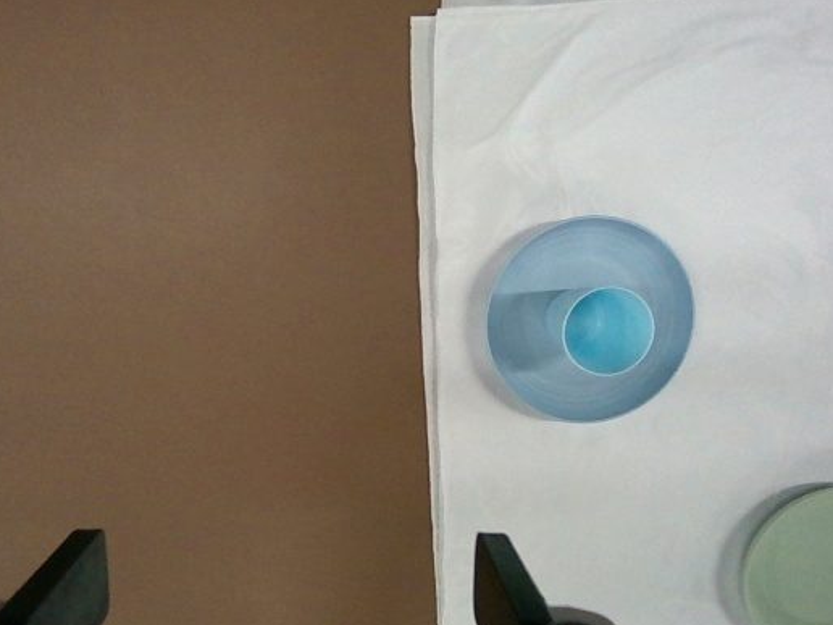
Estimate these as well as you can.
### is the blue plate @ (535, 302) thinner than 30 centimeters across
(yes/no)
Yes.

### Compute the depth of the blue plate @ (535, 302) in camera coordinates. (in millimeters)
Close to 604 millimeters.

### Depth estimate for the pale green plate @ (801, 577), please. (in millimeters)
Roughly 642 millimeters.

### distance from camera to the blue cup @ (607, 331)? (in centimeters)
57.5 centimeters.

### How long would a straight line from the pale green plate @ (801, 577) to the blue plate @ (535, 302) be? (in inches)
About 16.0 inches apart.

